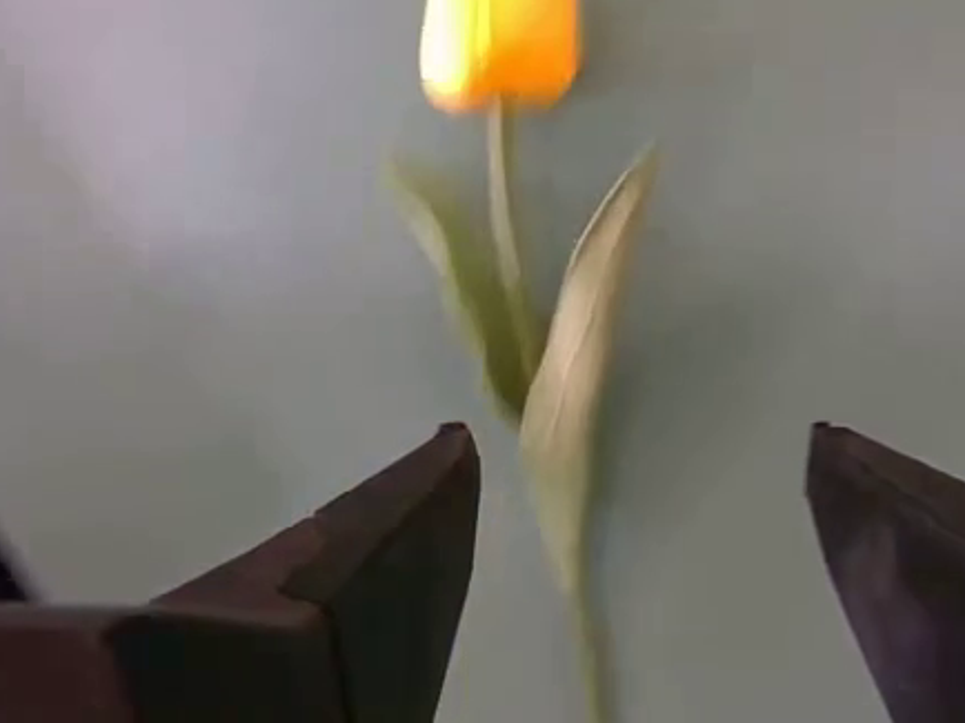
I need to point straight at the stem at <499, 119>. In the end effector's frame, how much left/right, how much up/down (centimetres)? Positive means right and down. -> -3.0, -4.4
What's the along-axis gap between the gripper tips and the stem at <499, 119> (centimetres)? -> 8.0
